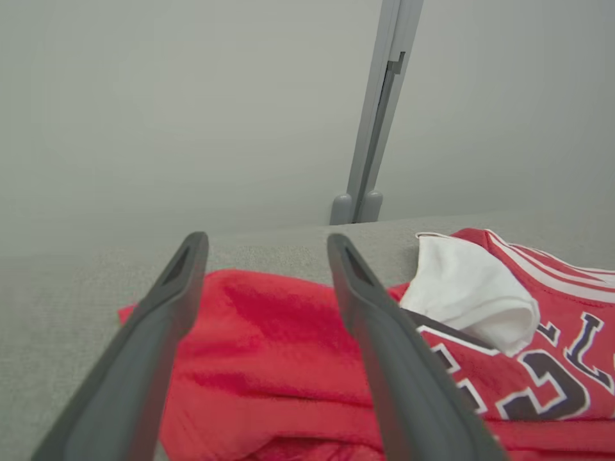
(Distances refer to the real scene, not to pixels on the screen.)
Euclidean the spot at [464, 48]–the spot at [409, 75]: 0.099 m.
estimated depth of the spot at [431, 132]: 0.615 m.
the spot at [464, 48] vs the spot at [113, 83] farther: The spot at [464, 48].
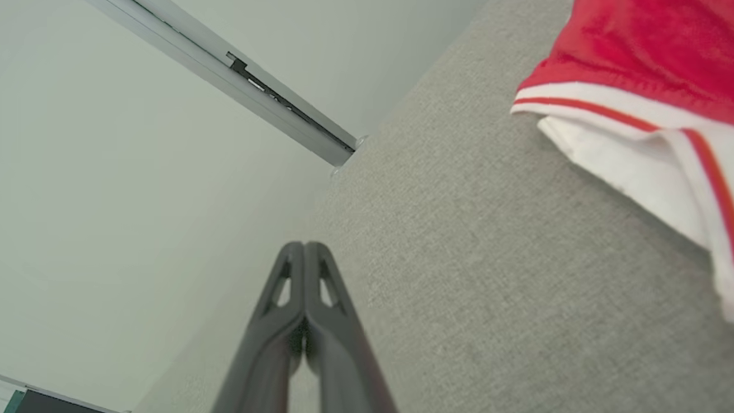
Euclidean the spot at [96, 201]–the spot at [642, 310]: 0.811 m.
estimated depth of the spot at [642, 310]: 0.148 m.
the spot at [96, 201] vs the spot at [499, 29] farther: The spot at [96, 201].
